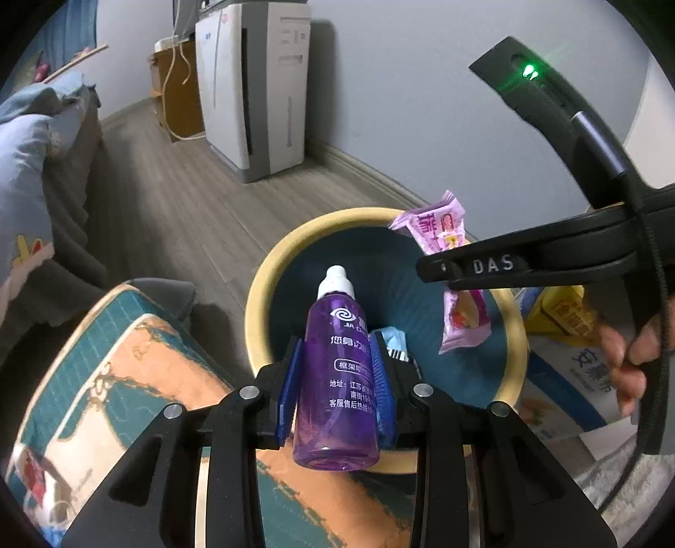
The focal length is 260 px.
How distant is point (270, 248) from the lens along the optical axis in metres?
0.586

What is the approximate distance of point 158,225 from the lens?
60.4 centimetres

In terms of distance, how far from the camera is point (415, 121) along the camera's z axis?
514 mm

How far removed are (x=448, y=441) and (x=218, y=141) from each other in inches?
38.22

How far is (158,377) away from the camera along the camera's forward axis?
0.569ft

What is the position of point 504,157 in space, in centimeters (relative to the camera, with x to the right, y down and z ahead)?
(33.6, -24.5, 40.4)

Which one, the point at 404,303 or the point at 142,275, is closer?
the point at 404,303

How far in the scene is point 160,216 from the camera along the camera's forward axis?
24.66 inches

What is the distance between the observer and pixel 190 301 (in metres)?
0.376

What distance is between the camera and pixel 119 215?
0.619 meters

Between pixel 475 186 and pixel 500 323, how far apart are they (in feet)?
1.291

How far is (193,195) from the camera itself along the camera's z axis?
69.3 cm

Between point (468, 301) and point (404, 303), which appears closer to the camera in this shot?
point (468, 301)

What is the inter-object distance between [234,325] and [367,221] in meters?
0.331

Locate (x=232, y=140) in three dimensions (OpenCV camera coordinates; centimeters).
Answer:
(-31.3, -41.1, 64.7)

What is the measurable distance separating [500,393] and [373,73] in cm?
70.2
